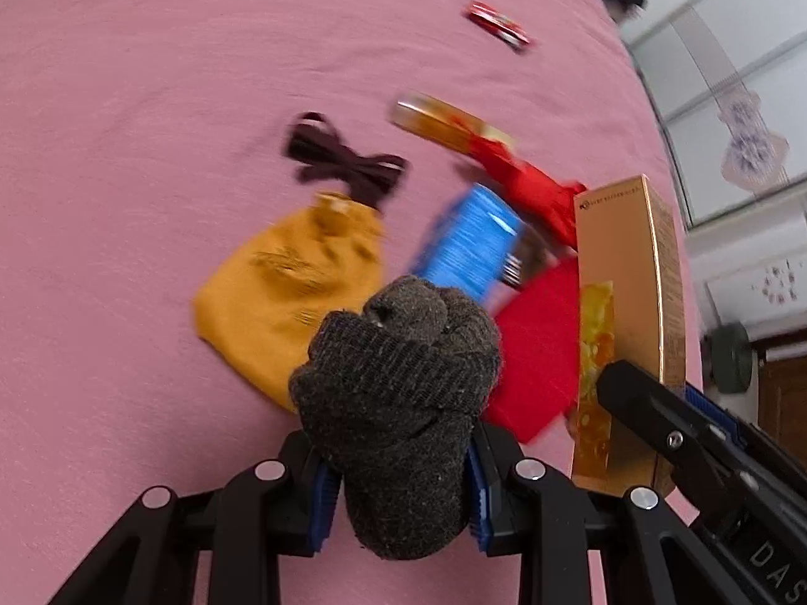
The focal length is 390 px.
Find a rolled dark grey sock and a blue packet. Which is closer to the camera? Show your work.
Rolled dark grey sock: at (399, 386), depth ≈ 7.8 cm
Blue packet: at (467, 243), depth ≈ 25.0 cm
Comparison: 7.8 < 25.0
Answer: rolled dark grey sock
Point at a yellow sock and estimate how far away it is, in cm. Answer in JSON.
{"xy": [286, 299], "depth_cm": 22.4}
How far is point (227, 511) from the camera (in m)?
0.063
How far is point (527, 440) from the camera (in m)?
0.251
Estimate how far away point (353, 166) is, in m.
0.277
